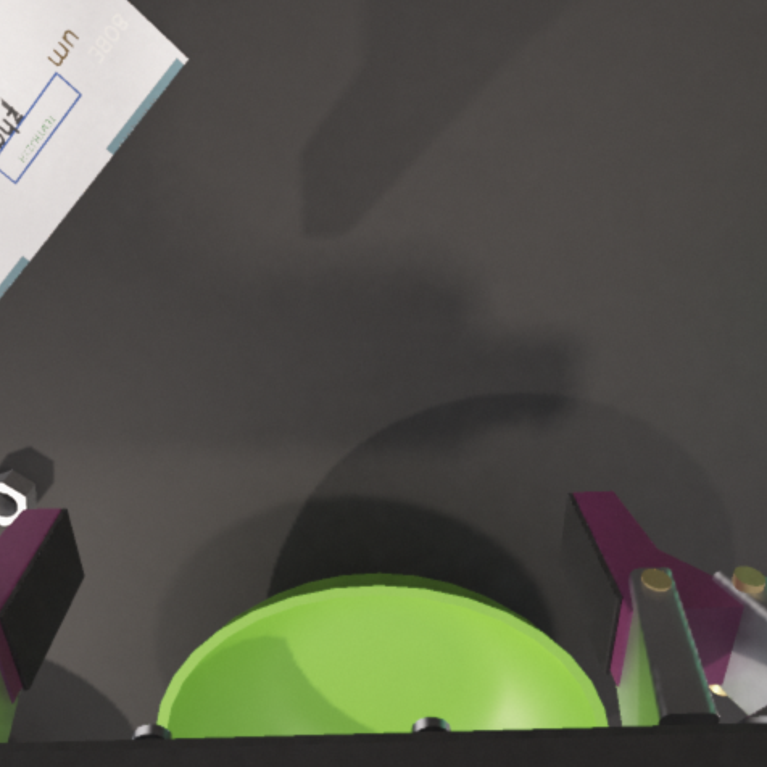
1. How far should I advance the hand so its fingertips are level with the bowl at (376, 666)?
4.2 centimetres
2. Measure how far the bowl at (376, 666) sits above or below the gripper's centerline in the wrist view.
8.8 centimetres down
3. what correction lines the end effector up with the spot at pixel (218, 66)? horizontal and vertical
2.2 centimetres left, then 8.8 centimetres up
